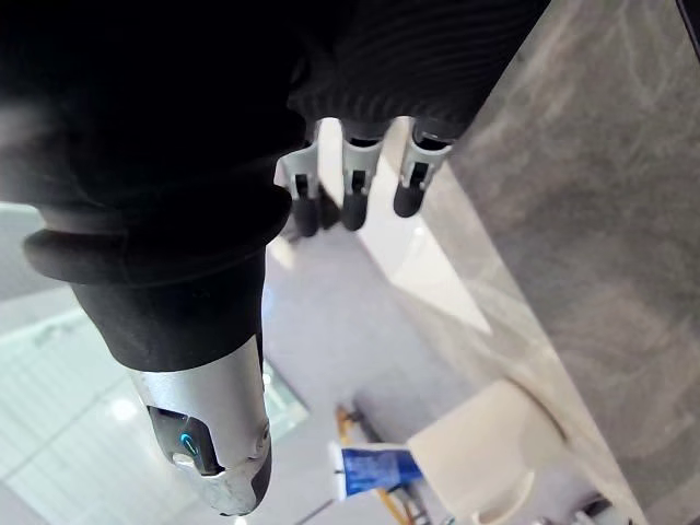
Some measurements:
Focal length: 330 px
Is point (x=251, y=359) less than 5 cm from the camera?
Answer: No
